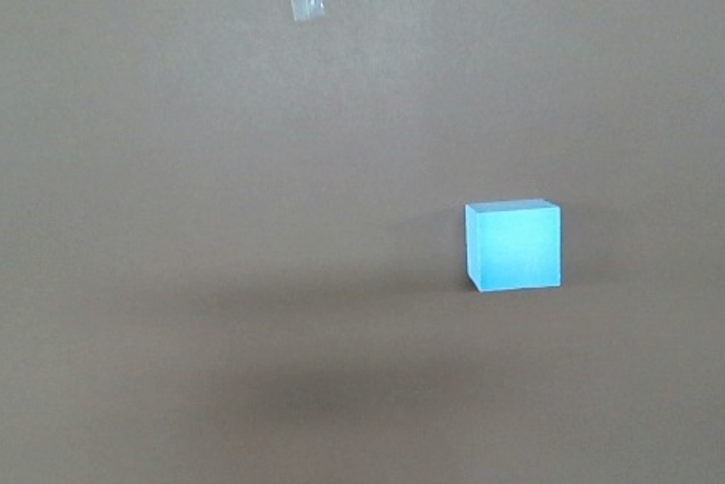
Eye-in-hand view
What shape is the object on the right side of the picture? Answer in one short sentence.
It is shaped like a cube.
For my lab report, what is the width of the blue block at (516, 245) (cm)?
7.0 cm
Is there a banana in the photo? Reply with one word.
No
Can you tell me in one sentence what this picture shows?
A light blue cube sits on a plain brownish-grey surface with soft shadows, and a small piece of something clear and shiny shows at the top edge.
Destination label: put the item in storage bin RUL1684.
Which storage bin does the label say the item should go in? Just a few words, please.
Storage bin RUL1684
